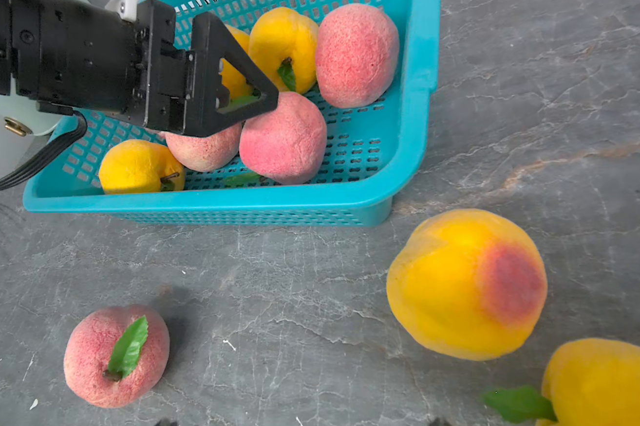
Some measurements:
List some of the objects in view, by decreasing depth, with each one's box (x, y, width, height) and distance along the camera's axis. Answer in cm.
- pink peach: [164, 123, 79, 49]; 31.3 cm
- yellow peach: [98, 139, 87, 56]; 31.1 cm
- pink peach: [240, 92, 86, 92]; 26.0 cm
- pink peach: [316, 3, 83, 105]; 25.9 cm
- pink peach: [64, 304, 105, 104]; 23.6 cm
- yellow peach: [387, 209, 160, 151]; 15.2 cm

